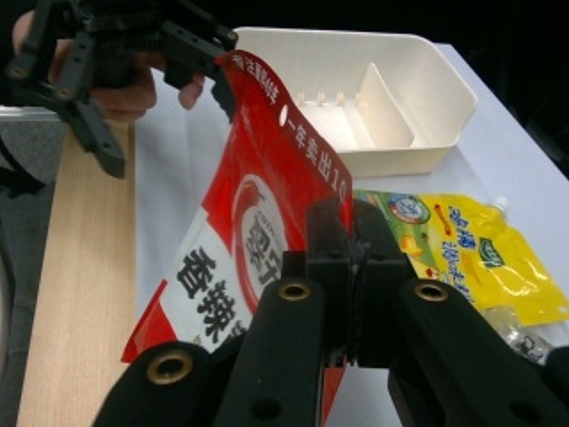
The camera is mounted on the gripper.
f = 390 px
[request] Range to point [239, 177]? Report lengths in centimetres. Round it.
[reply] Approximately 16 centimetres.
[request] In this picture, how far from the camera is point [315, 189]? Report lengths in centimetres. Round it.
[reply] Looks like 12 centimetres.
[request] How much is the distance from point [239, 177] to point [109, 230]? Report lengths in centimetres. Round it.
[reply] Around 24 centimetres.
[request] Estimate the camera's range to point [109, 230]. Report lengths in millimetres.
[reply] That's 353 millimetres.
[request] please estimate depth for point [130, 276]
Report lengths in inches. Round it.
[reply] The camera is 13 inches from point [130, 276].
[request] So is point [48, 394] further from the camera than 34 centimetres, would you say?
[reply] Nope
